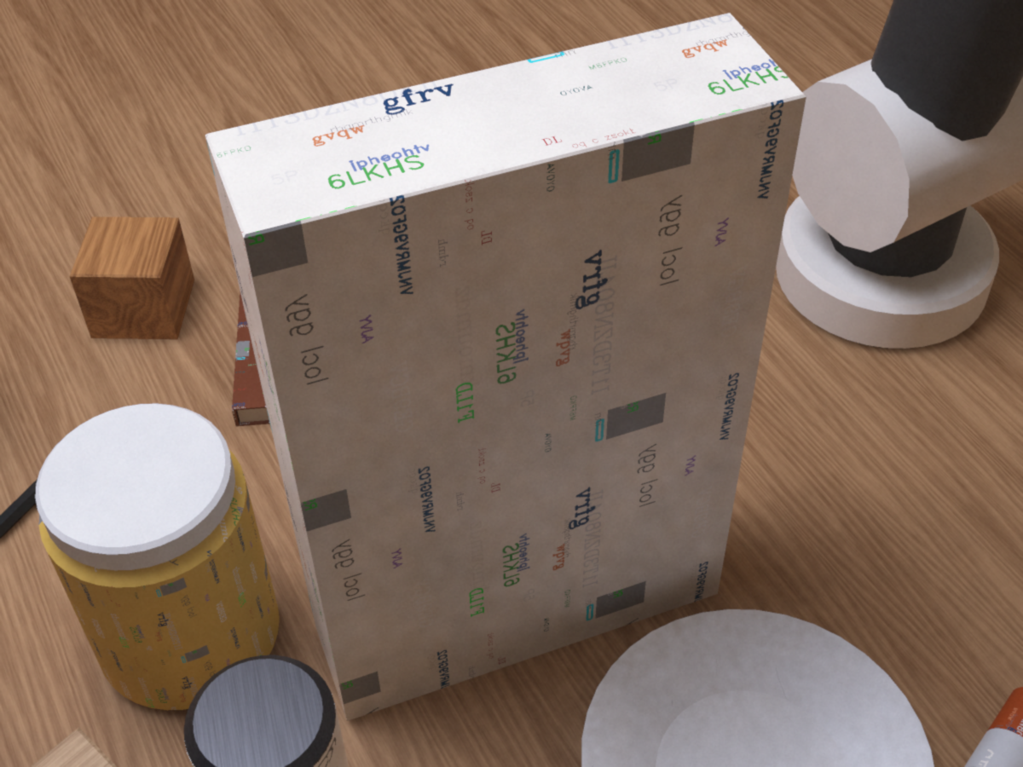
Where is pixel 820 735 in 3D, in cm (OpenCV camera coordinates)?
(13.9, 15.8, 59.8)

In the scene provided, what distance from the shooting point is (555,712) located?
0.612 m

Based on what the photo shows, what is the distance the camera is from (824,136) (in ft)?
2.341

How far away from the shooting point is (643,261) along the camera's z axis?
1.528 ft

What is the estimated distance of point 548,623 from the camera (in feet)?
2.017

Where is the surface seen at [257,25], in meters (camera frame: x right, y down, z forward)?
(-0.191, -0.270, 1.003)

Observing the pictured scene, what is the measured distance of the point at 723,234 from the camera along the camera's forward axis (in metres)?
0.471

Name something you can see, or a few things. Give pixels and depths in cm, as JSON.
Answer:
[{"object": "jar", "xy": [157, 550], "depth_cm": 52.9}]

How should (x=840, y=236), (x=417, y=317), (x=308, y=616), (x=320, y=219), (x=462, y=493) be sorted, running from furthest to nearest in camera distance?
(x=840, y=236) → (x=308, y=616) → (x=462, y=493) → (x=417, y=317) → (x=320, y=219)

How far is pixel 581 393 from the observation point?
50.5 cm

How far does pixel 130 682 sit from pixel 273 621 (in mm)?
69

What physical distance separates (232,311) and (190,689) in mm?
267

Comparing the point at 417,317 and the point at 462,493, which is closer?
the point at 417,317

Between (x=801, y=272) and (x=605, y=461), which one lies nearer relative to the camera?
(x=605, y=461)

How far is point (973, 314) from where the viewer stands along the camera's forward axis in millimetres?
766

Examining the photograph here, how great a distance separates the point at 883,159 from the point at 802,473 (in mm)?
168

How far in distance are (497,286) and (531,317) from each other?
0.023 m

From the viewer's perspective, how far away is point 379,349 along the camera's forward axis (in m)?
0.449
